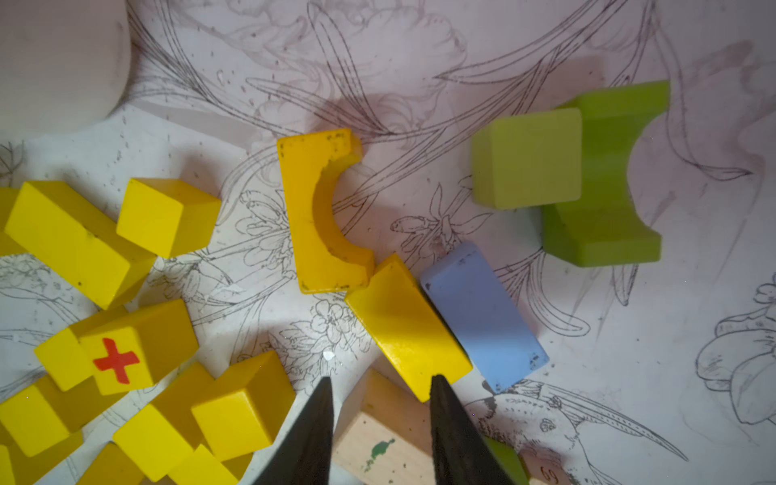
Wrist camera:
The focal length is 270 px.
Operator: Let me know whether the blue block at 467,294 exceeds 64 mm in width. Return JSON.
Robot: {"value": false}
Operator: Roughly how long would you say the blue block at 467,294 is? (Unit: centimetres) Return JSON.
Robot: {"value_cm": 6.3}
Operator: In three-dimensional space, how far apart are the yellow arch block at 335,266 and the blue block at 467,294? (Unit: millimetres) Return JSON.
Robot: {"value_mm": 58}
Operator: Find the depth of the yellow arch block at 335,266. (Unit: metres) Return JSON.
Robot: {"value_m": 0.107}
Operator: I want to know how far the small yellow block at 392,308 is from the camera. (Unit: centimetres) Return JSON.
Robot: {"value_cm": 12.3}
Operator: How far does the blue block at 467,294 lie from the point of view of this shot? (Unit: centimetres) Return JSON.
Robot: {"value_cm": 12.0}
